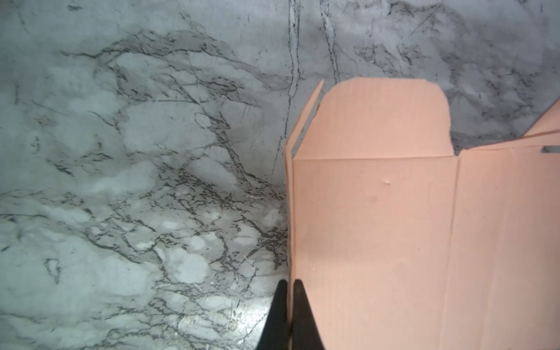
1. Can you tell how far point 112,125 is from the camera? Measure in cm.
Roughly 12.9 centimetres
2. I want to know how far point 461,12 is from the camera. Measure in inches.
Roughly 7.1 inches
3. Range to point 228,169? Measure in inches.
Roughly 5.7 inches
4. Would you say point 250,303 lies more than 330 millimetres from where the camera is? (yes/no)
No
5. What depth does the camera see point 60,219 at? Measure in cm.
Roughly 12.5 centimetres
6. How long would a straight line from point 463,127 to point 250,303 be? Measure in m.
Roughly 0.241 metres
